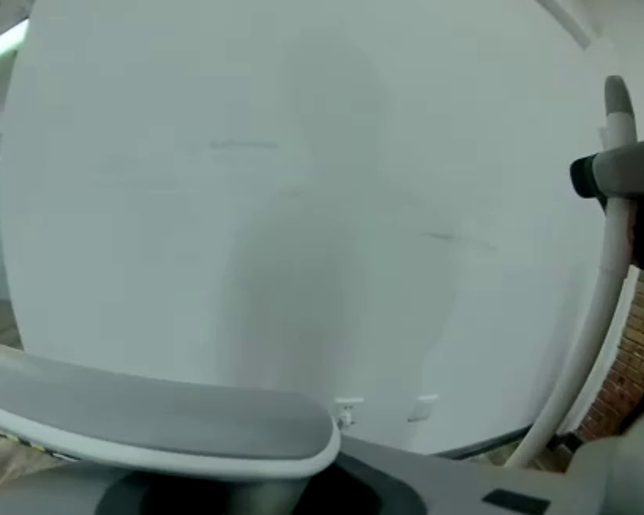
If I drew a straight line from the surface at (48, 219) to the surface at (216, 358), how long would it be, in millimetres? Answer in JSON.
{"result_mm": 560}

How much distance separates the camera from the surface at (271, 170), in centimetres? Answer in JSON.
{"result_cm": 48.8}

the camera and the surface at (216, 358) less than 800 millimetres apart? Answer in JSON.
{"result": true}

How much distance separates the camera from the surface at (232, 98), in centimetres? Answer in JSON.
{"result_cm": 45.0}

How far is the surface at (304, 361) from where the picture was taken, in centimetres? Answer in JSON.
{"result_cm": 55.8}

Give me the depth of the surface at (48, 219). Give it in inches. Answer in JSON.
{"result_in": 13.4}

